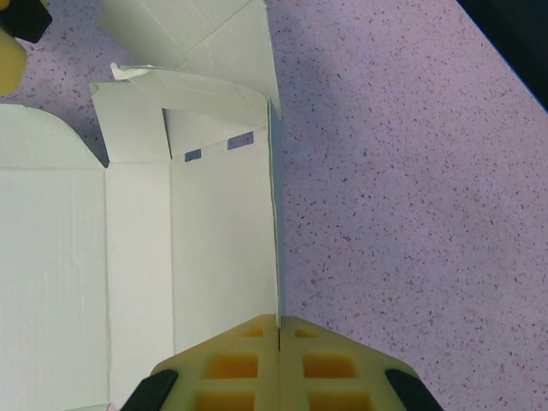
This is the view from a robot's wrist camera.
When you look at this photo, can you tell me which of the two, pixel x=478, y=364 or pixel x=62, y=147, is positioned farther away from the camera that took it? Answer in a sentence. Between pixel x=478, y=364 and pixel x=62, y=147, the greater distance from the camera belongs to pixel x=478, y=364.
What depth does the camera see pixel x=453, y=370 at? [millimetres] Tell me briefly. The image puts pixel x=453, y=370 at a depth of 274 mm.
How far is pixel x=322, y=139 to pixel x=478, y=364? [millimetres] Answer in a sentence. A straight line from pixel x=322, y=139 to pixel x=478, y=364 would be 232 mm long.
